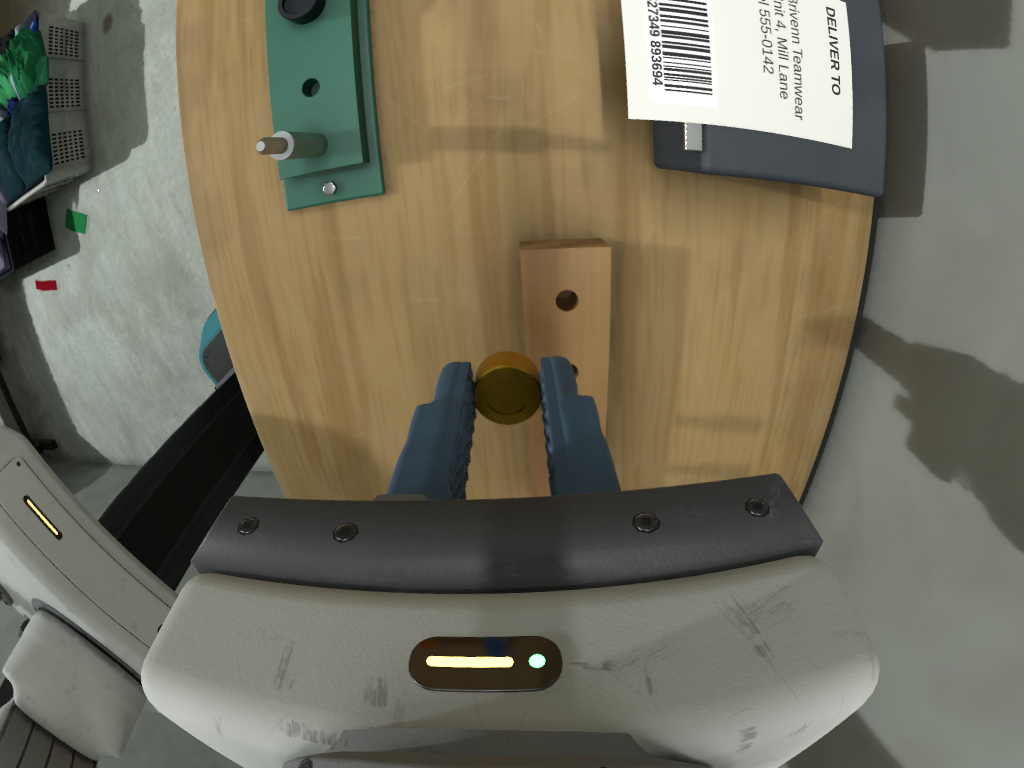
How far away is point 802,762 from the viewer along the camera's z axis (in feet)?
0.889

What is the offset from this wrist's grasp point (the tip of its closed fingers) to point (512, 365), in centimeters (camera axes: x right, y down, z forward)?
(0.2, -0.6, -1.3)

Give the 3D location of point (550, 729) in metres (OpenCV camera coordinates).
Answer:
(0.004, 0.039, 0.040)

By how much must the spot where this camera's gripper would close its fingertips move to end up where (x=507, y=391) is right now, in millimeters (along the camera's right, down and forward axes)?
(0, 3, -8)

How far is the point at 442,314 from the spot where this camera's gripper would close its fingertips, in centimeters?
12.3

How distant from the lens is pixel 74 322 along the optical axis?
1.088m

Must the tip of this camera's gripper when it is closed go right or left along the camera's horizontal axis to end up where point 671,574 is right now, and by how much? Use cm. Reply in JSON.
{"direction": "right", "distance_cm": 2.5}

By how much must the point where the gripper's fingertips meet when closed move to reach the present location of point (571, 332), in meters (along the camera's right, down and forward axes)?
(0.035, -0.028, 0.084)

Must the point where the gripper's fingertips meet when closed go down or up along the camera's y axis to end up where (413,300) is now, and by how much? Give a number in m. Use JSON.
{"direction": "up", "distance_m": 0.051}

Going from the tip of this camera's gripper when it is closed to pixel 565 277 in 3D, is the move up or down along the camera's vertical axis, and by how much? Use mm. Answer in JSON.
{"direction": "up", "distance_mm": 56}

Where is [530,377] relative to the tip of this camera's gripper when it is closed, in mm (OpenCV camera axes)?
(8, -2, -12)

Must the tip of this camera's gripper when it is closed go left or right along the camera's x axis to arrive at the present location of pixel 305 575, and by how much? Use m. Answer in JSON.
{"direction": "left", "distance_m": 0.031}

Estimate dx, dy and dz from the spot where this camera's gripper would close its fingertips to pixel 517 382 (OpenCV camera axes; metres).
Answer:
(0.003, 0.000, -0.010)

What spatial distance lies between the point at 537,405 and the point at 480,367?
0.024 meters

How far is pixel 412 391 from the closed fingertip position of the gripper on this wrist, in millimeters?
150

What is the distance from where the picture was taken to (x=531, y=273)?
0.232 metres

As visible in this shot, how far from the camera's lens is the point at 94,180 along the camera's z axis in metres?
0.866

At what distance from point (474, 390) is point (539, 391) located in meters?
0.022

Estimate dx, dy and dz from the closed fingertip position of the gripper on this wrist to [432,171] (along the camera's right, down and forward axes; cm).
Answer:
(-4.3, -11.9, 6.7)

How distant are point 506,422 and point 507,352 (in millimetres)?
25
